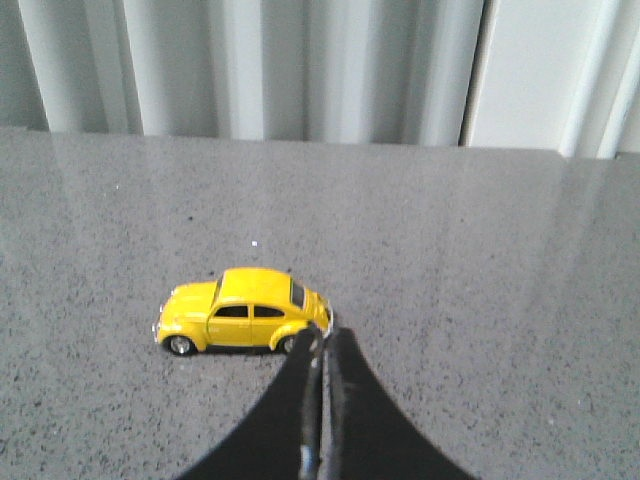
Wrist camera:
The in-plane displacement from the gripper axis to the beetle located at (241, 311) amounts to 1.9 inches to the left and 3.1 inches down.
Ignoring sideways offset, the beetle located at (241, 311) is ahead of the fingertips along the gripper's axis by 6.2 inches.
